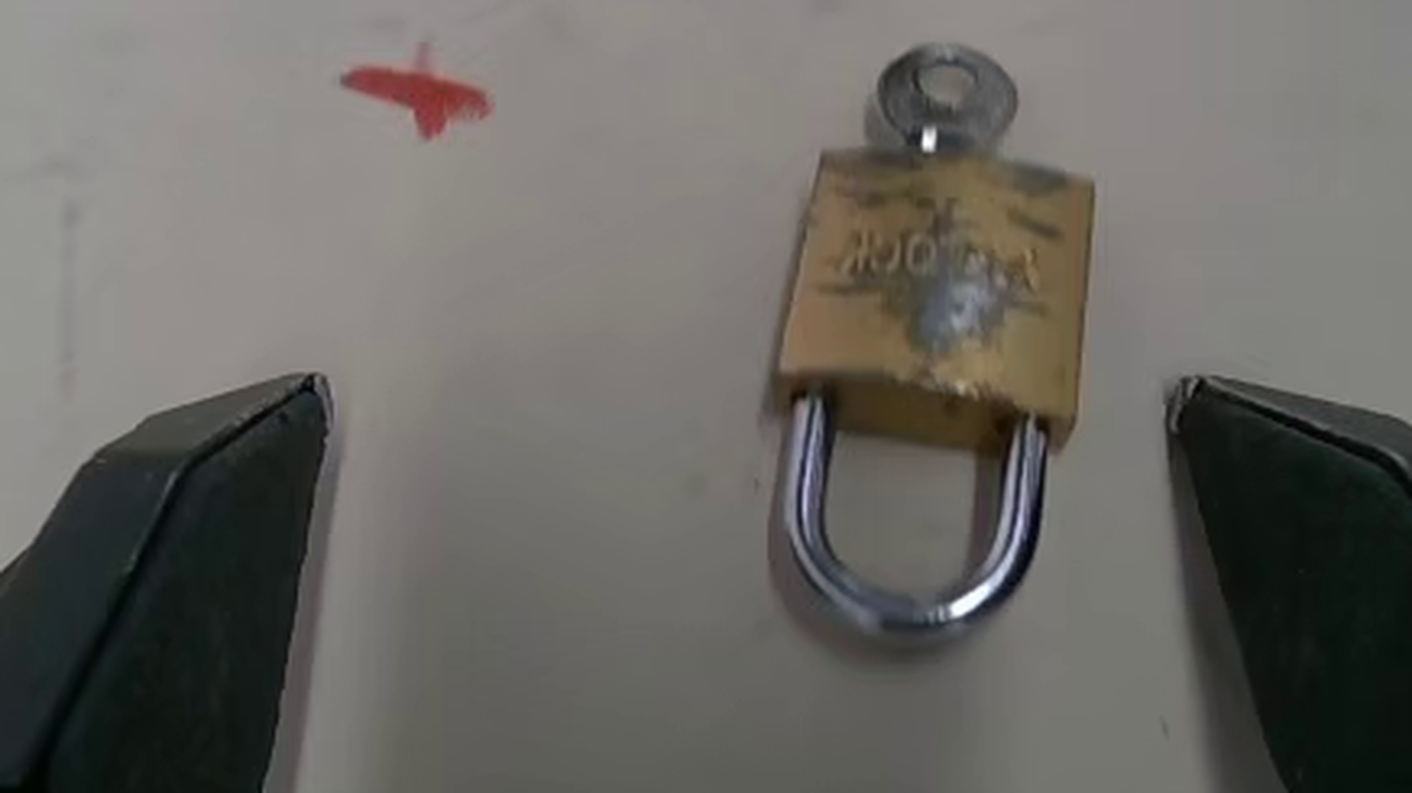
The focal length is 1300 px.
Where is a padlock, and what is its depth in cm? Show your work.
Pixel: (944, 270)
Edge pixels: (784, 331), (1081, 356)
Span in pixels = √((1081 - 784)² + (356 - 331)²) = 298 px
Real span ≈ 2.3 cm
Distance = focal length · real span / span in pixels = 1300 · 2.3 / 298 = 10.0 cm
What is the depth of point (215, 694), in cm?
7.8
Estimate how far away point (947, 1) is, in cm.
12.2
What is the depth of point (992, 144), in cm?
11.0
